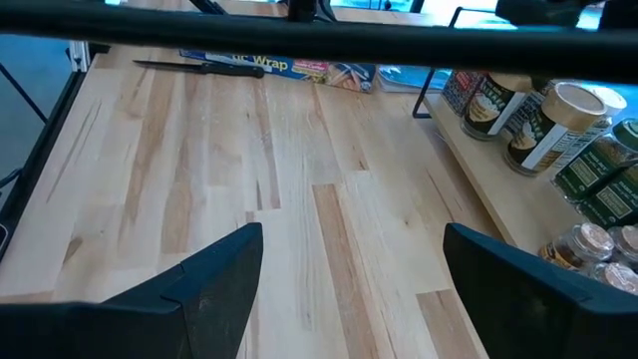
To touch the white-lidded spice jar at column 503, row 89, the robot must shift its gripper 21.7cm to the right, 2.3cm up and 32.9cm forward.
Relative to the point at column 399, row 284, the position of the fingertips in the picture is higher.
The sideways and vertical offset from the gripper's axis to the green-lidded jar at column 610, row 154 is 31.4cm to the right and 4.3cm down.
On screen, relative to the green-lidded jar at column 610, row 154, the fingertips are lower.
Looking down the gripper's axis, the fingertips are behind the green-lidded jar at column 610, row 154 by 25.7cm.
